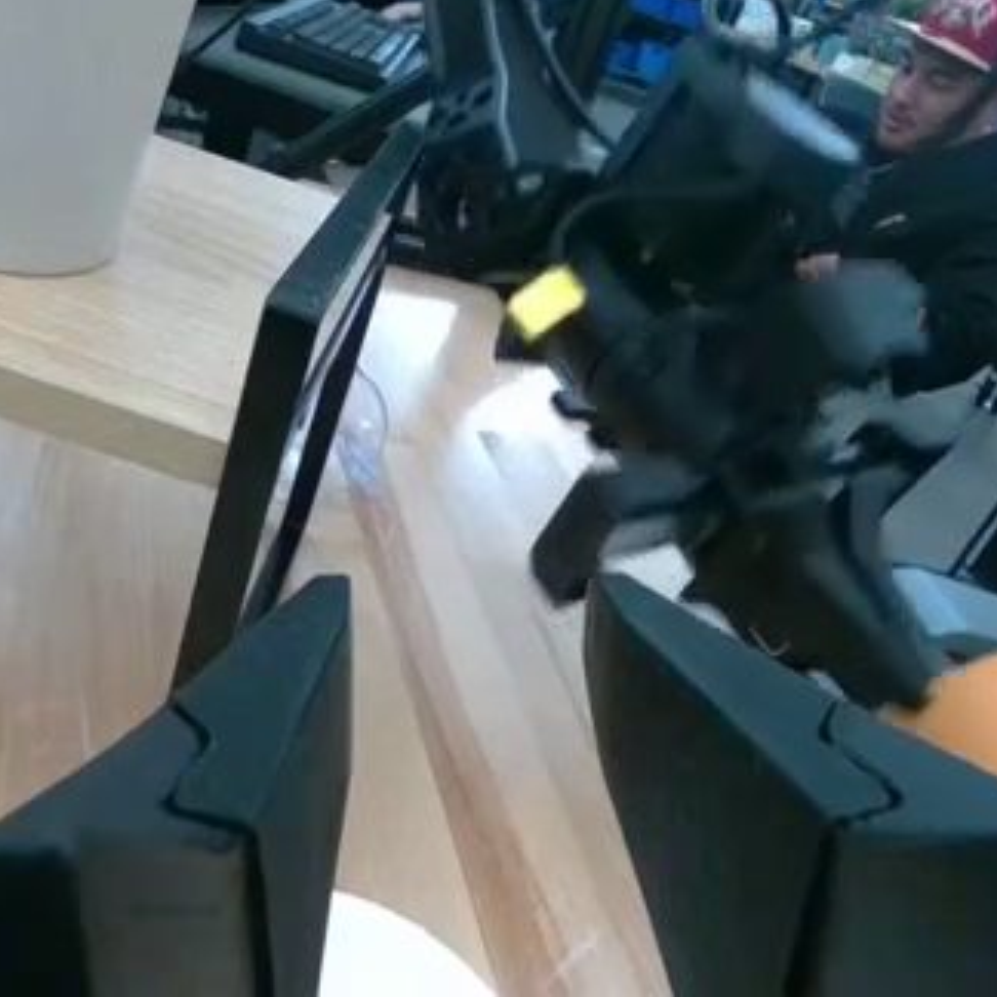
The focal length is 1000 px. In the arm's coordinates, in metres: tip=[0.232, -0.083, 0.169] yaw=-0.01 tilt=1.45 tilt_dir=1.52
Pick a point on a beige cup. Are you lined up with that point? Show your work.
Beige cup: pixel (29, 75)
Spot straight below the gripper: below the image
Gap right in the image: about -0.091 m
Gap up in the image: about 0.127 m
Image right, in the arm's axes = (cos(yaw), sin(yaw)) = (cos(-0.01), sin(-0.01)) = (1.000, -0.010)
Image up, in the arm's axes = (-sin(yaw), cos(yaw)) = (0.010, 1.000)
Move = gap right * image right + gap up * image up = -0.091 * (1.000, -0.010) + 0.127 * (0.010, 1.000) = (-0.090, 0.128) m
Target = tip + move = (0.232, -0.083) + (-0.090, 0.128) = (0.142, 0.045) m
Distance to move = sqrt((-0.090)^2 + 0.128^2) = 0.156 m
Lined up (within 0.02 m)? 0.156 >= 0.02, so no
